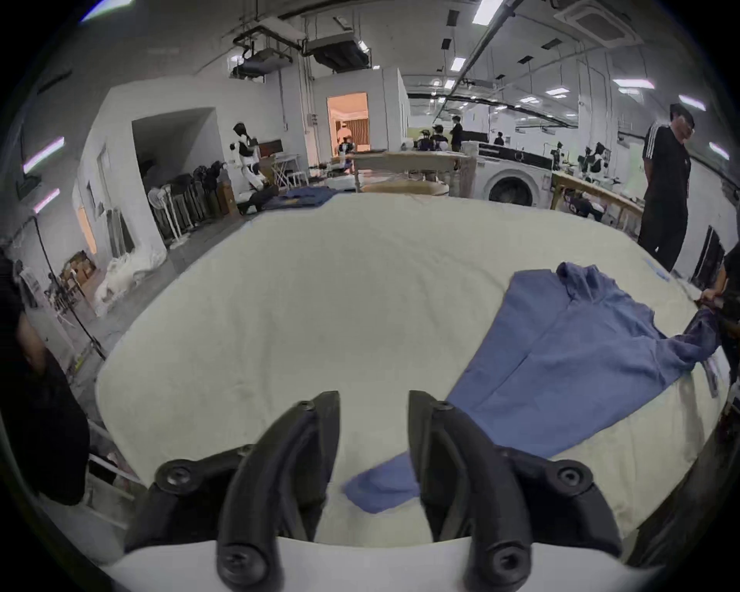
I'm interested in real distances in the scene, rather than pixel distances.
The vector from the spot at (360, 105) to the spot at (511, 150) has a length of 224.5 in.
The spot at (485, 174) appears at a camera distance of 46.0 in.
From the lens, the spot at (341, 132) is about 203.4 in away.
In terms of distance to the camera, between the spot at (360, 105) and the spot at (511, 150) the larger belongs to the spot at (360, 105).
